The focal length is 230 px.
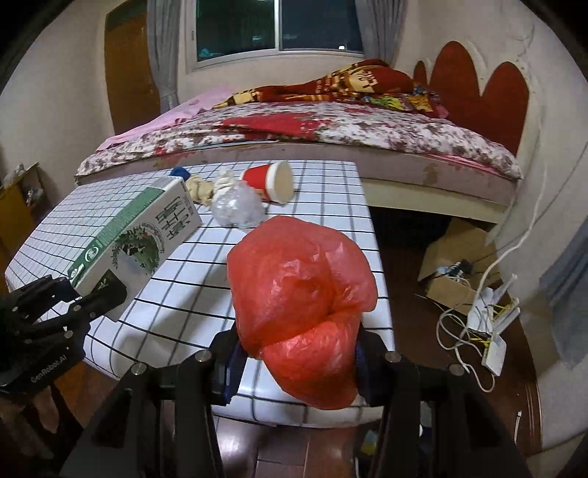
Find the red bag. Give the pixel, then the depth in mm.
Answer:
(300, 294), 87 mm

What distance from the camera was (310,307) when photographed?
8.8 cm

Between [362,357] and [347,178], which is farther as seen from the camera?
[347,178]

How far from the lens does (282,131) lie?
1.846 feet

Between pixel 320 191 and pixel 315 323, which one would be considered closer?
pixel 315 323

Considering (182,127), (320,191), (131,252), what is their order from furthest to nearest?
(182,127)
(320,191)
(131,252)

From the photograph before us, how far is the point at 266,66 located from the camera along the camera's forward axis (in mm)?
1458

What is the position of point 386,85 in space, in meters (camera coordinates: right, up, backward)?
(0.520, 0.977, -0.966)

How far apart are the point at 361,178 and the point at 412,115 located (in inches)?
29.39

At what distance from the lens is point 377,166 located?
593 mm

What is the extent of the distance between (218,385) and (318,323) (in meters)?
0.05

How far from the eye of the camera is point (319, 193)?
1.346ft

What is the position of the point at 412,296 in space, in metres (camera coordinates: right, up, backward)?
(0.432, -0.162, -0.753)

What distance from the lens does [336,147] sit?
0.57 meters

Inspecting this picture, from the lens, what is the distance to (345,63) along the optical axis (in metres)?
1.40

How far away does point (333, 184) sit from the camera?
1.427 ft

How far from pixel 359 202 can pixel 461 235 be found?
70.1 cm

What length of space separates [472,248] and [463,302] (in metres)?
0.28
